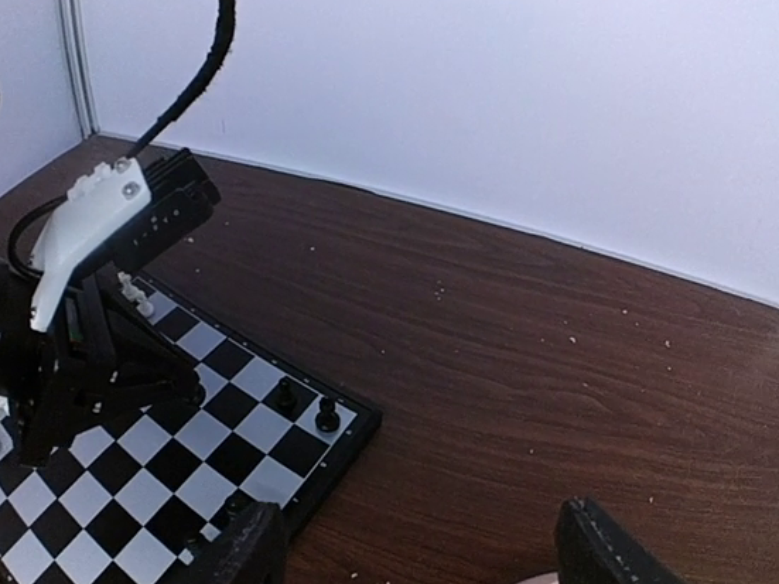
Question: vertical gripper-frame offset to the small black-and-pale-grey checked chessboard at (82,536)?
a) 0.16 m up
b) 0.16 m down
Answer: b)

Question: How far does the black pawn at (327,417) sit from the gripper fingertips?
a) 0.46 m
b) 0.24 m
Answer: b)

Question: Lateral shift needed to align the end effector with the small black-and-pale-grey checked chessboard?
a) 0.22 m left
b) 0.22 m right
Answer: a)

